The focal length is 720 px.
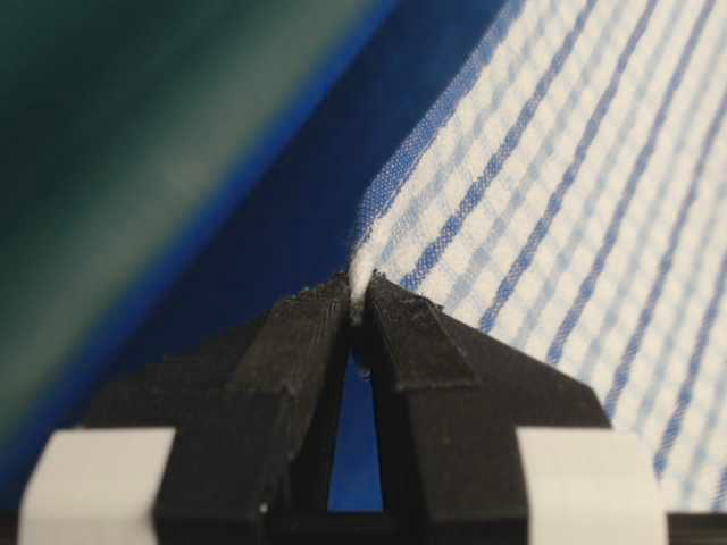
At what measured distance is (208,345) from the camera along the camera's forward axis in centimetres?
11.2

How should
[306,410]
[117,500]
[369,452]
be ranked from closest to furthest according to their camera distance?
[117,500] < [306,410] < [369,452]

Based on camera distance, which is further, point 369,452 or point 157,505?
point 369,452

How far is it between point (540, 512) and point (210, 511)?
3.4 centimetres

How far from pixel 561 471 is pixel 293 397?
3.4 centimetres

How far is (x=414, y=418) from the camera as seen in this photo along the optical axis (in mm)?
89

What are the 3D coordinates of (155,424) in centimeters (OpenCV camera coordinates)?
(-2.4, 1.9, 8.8)

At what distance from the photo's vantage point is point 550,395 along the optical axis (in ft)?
0.30

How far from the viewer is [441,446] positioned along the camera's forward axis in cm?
8.7

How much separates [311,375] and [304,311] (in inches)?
1.01

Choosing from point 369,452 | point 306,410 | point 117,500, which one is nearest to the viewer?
point 117,500

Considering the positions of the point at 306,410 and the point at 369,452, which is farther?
the point at 369,452

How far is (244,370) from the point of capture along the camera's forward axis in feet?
0.33

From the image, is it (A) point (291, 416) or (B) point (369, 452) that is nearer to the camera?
(A) point (291, 416)

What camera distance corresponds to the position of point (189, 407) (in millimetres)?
91

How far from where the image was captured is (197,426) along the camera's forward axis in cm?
8.8

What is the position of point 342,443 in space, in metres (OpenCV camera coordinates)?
(-0.003, 0.059, 0.244)

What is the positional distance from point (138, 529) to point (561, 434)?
0.05 metres

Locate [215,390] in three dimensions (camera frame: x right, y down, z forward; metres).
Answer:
(-0.018, 0.016, 0.094)

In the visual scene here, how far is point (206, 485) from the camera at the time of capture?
0.254 ft

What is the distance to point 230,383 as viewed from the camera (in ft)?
0.32

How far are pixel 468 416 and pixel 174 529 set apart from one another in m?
0.04
